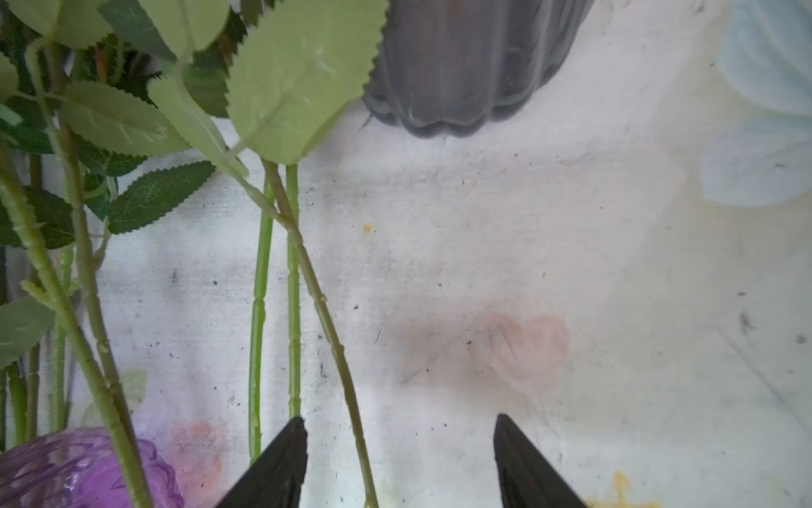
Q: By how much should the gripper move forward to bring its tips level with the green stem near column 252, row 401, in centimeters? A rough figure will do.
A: 4cm
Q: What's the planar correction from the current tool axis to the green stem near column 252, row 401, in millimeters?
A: 77mm left and 37mm down
